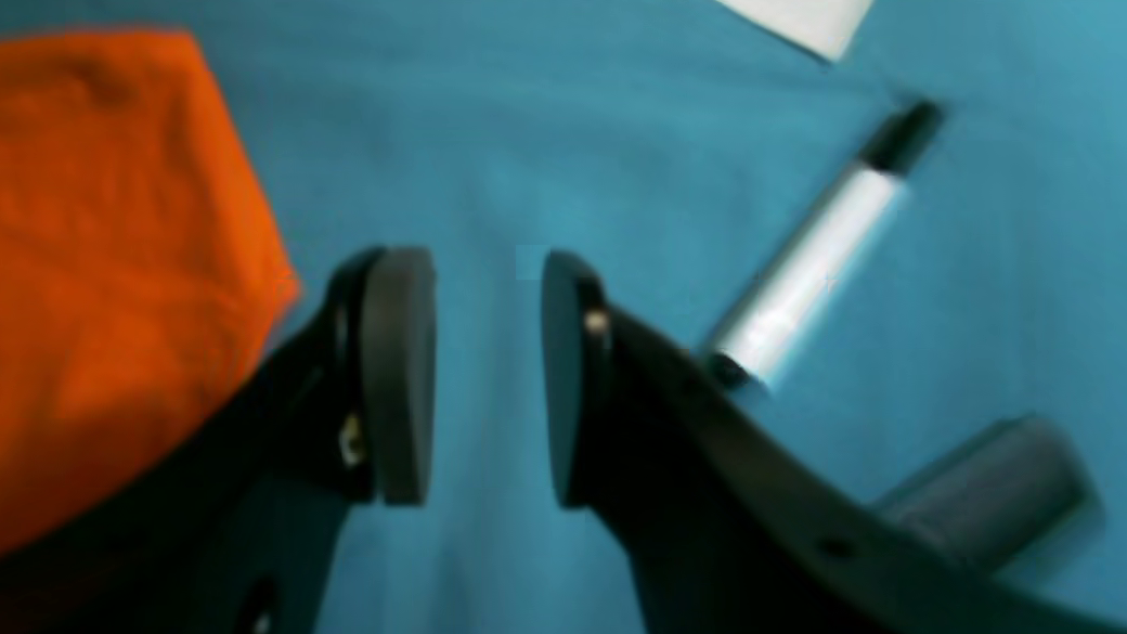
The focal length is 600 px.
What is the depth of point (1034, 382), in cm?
23.6
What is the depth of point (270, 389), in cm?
8.0
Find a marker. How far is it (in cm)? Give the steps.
Location: (767, 324)
Opposite edges: (800, 225), (855, 262)
Size in pixels = √((855 - 800)² + (262 - 225)²) = 66 px
Real size ≈ 2.5 cm
Distance = focal length · real size / size in pixels = 600 · 2.5 / 66 = 22.7 cm
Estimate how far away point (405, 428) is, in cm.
8.9
